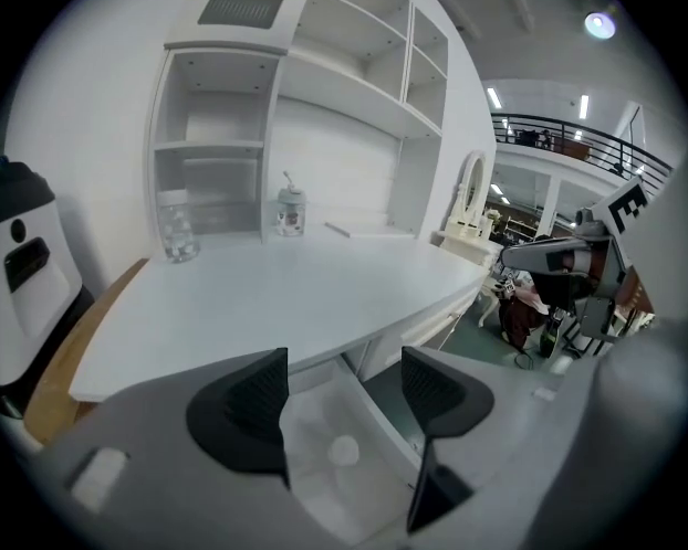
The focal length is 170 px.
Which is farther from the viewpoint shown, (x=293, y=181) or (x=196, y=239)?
(x=293, y=181)

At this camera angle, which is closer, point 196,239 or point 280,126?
point 196,239

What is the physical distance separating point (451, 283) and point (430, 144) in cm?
67.5

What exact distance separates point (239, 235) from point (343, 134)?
0.587 metres

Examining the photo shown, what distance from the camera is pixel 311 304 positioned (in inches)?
9.03

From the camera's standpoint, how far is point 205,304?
186 millimetres

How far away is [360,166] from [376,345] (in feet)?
2.504

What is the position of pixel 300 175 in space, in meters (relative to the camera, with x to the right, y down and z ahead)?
(-0.172, -0.394, 0.584)

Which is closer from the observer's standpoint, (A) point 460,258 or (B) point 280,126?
(B) point 280,126

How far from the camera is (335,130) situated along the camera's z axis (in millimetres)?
554

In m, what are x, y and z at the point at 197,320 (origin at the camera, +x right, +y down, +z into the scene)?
(-0.176, 0.056, 0.159)

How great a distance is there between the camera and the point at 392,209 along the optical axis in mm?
878

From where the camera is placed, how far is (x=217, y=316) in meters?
0.174

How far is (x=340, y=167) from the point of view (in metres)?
0.647

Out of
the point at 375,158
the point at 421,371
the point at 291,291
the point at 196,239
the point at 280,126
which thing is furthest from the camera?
the point at 375,158

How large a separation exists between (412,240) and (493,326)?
6.922 feet

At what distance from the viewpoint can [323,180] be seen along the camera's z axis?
643 millimetres

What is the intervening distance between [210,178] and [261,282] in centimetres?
48.8

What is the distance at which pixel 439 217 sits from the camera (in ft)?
4.003

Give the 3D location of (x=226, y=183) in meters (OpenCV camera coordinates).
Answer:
(-0.405, -0.313, 0.458)

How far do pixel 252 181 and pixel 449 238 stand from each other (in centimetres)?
135.0

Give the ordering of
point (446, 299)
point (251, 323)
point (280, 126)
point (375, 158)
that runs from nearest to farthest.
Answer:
1. point (251, 323)
2. point (446, 299)
3. point (280, 126)
4. point (375, 158)

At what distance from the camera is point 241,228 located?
0.513 m
